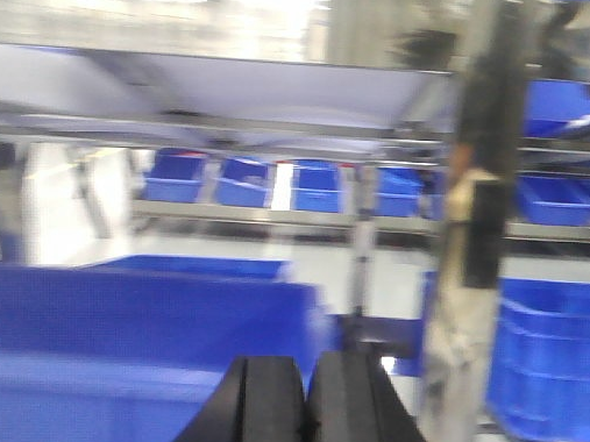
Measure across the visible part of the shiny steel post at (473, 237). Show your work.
Actual size ≈ 3.3 cm
Opposite edges: (442, 233), (502, 242)
Size in the image = √((502 - 442)² + (242 - 233)²) = 61 px
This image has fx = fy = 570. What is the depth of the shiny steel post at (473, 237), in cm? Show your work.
Distance = focal length · actual size / size in the image = 570 · 3.3 / 61 = 30.8 cm
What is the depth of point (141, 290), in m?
0.671
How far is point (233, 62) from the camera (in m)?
0.299
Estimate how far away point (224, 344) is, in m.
0.678
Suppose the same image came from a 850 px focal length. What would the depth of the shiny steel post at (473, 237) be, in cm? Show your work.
Distance = focal length · actual size / size in the image = 850 · 3.3 / 61 = 46.0 cm
